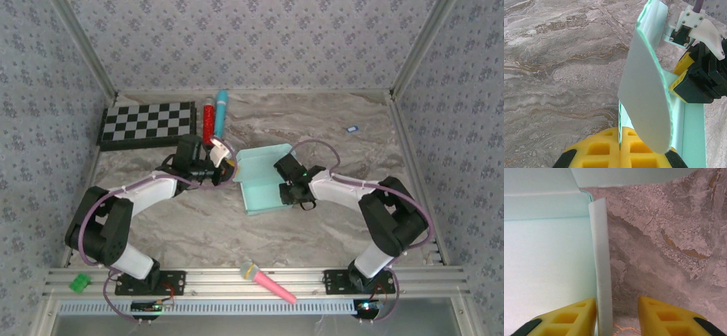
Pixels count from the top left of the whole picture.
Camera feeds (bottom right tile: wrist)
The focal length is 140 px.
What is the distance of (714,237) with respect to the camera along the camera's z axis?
96 mm

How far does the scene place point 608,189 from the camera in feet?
0.308

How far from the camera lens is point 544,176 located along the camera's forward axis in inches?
3.54

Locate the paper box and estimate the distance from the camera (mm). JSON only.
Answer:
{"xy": [542, 266], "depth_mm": 98}

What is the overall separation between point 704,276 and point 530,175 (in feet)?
0.462

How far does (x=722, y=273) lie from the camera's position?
9.9cm

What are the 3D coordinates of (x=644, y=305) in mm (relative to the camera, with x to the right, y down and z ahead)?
(16, 30, 77)

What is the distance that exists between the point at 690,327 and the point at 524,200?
11.9 cm

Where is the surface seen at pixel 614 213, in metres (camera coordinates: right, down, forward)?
(-0.001, -0.027, 0.096)

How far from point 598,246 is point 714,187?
8.9cm

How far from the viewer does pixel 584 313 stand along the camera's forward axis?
0.229ft

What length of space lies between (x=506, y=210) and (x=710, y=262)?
14.9 cm

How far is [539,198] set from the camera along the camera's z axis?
0.091 m

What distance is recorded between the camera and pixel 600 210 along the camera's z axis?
0.306ft

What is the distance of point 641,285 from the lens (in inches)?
3.99
